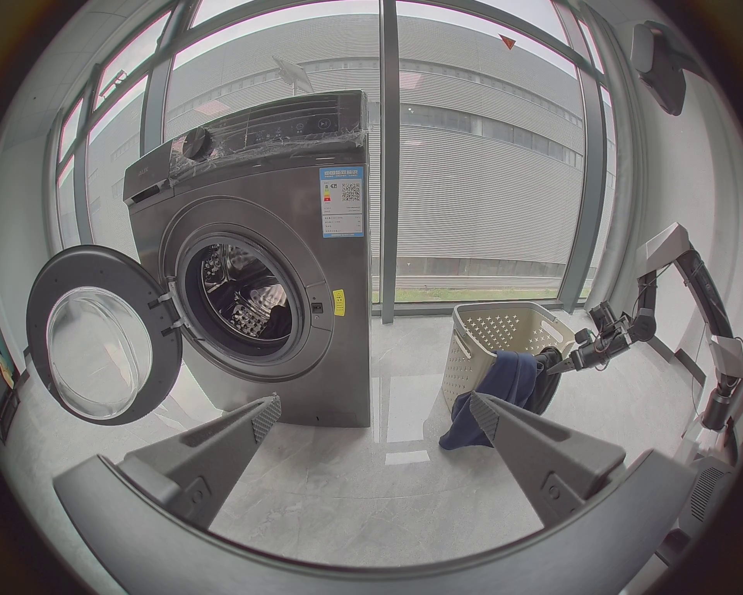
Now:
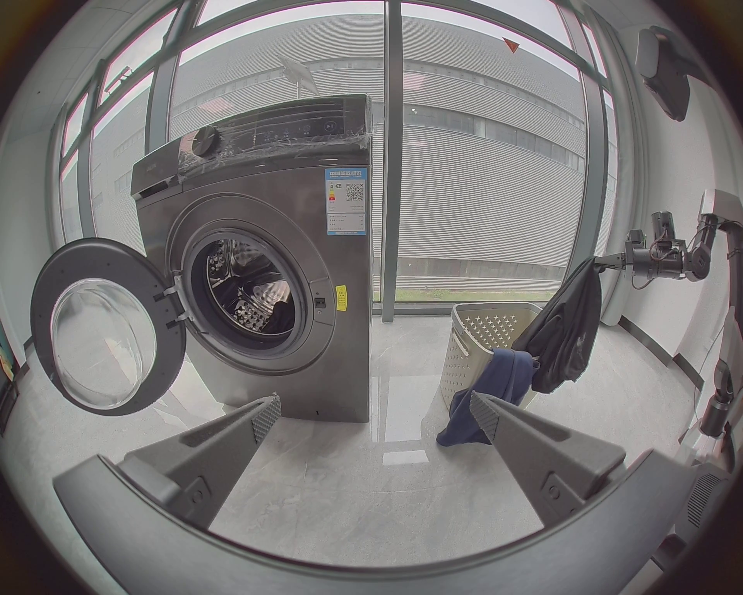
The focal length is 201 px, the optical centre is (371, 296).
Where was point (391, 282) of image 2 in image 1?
[390, 283]
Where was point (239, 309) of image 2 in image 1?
[236, 314]
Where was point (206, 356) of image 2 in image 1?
[203, 363]
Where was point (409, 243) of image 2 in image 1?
[407, 243]
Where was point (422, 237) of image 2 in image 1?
[421, 236]
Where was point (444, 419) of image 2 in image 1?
[447, 422]
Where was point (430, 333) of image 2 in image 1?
[431, 334]
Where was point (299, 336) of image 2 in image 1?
[296, 342]
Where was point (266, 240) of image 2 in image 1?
[261, 244]
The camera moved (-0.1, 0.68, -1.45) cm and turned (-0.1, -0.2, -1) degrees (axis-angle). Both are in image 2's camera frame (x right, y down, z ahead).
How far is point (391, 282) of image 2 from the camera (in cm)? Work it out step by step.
In image 1: (390, 283)
Lens distortion: small
Without the rotation = (390, 283) rotated by (0.1, 0.2, 1) degrees = (391, 283)
Parallax in y = 283 - 282 = 1 px, too small to triangulate
Depth by eye ≈ 108.0 cm
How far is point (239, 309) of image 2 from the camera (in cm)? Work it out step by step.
In image 1: (236, 314)
Lens distortion: too large to triangulate
Depth by eye ≈ 61.4 cm
